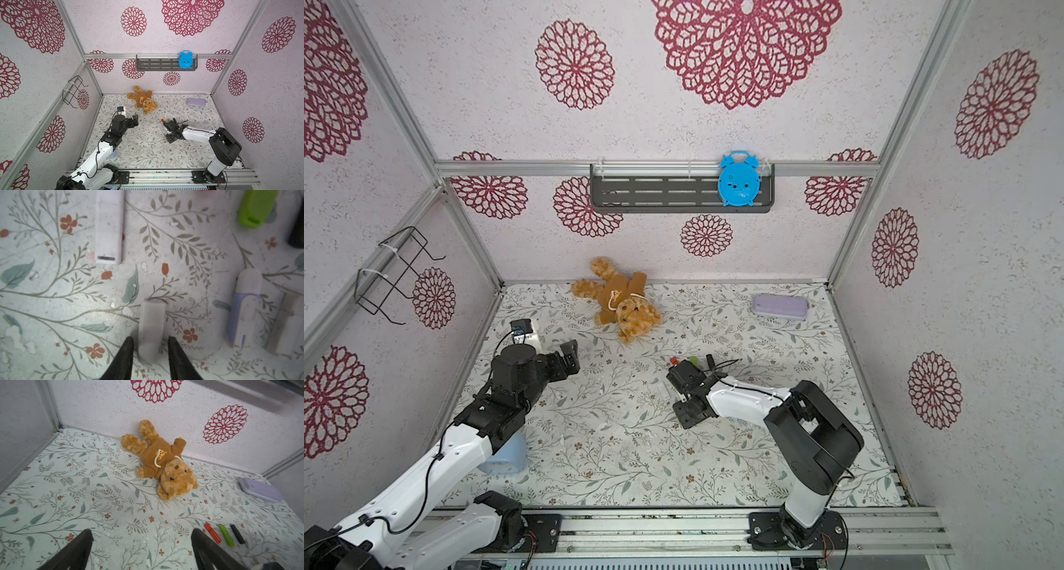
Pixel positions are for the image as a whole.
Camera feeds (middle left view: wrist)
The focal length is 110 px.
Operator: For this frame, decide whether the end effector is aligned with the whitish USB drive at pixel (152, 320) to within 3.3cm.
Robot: Yes
